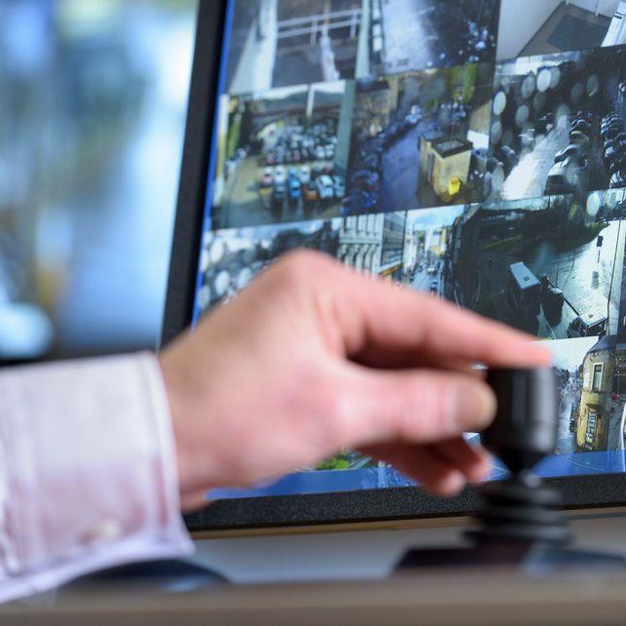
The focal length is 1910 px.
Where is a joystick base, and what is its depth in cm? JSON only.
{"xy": [516, 535], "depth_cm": 79.4}
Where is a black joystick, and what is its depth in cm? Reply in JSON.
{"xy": [520, 495], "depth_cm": 81.2}
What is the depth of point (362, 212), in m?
1.154
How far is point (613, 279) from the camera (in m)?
1.057
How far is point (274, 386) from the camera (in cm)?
78.0
